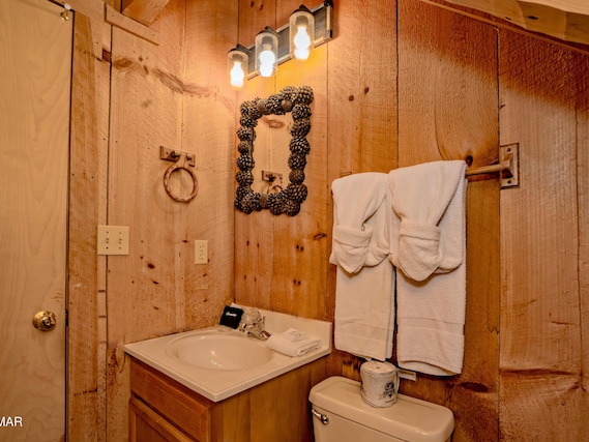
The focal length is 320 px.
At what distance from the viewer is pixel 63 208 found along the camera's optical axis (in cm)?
118

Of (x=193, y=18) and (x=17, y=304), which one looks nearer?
(x=17, y=304)

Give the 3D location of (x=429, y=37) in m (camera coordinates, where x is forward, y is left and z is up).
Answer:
(1.05, -0.45, 0.61)

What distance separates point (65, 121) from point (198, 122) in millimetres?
530

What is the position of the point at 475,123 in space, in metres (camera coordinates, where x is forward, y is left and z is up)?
(0.95, -0.55, 0.29)

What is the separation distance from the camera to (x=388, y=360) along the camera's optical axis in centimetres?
109

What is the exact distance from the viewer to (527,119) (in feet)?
2.80

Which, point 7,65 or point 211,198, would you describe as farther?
point 211,198

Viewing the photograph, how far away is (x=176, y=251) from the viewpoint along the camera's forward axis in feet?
4.85

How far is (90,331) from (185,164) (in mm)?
775

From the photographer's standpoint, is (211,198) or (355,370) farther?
(211,198)

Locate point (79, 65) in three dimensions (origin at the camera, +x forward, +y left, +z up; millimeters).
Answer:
(1222, 797, 576)

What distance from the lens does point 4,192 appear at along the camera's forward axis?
107 centimetres

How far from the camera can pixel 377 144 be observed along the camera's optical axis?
3.83 ft

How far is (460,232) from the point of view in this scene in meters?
0.90

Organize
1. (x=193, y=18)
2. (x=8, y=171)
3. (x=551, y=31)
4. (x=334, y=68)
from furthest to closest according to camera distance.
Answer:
(x=193, y=18) > (x=334, y=68) > (x=8, y=171) > (x=551, y=31)

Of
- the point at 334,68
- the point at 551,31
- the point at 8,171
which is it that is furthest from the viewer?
the point at 334,68

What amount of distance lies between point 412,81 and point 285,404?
3.87 ft

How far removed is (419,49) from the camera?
1070 millimetres

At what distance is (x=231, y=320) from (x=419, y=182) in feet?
3.55

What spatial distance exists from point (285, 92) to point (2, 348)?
4.51ft

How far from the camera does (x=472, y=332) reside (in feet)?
3.04

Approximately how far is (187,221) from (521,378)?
4.48ft
